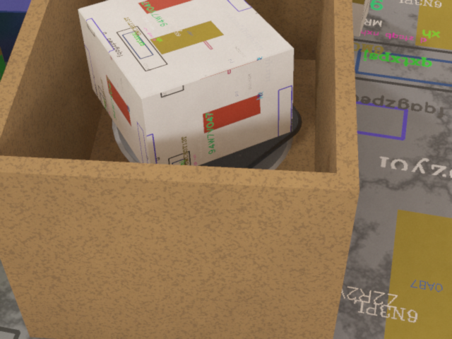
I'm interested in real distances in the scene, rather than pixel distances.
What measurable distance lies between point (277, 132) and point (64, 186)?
13.7 centimetres

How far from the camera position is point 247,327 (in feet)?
1.689

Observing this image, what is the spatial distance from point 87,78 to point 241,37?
19.9 centimetres

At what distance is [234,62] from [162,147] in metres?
0.062

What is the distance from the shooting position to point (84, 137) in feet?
2.050

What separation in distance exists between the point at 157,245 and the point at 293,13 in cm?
30.4

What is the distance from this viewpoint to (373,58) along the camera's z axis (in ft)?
2.386

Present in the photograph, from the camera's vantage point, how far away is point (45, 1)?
0.510 metres

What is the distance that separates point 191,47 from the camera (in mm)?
458

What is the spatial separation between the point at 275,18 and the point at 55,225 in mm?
320

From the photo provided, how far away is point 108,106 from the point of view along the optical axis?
51.0 cm

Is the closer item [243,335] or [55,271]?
[55,271]

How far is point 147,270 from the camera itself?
475 millimetres

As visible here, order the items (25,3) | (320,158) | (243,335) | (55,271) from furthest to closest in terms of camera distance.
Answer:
(25,3) → (320,158) → (243,335) → (55,271)

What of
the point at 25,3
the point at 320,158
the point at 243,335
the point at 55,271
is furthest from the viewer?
the point at 25,3

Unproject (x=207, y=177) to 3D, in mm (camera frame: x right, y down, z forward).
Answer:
(-9, 4, 414)

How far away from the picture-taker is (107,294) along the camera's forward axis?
0.498 metres

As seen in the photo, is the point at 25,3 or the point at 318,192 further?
the point at 25,3

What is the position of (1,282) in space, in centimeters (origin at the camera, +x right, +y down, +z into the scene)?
(-15.9, 8.0, 57.5)

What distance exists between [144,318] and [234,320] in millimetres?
57

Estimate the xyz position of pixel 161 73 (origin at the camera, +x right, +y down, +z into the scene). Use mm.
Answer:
(-35, -52, 442)

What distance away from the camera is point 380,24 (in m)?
0.759
